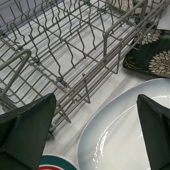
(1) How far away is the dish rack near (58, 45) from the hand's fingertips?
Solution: Around 39.9 cm, I'd say.
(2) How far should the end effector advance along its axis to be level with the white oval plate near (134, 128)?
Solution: 5.0 cm more.
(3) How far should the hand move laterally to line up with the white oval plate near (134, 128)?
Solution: That's 8.2 cm right.
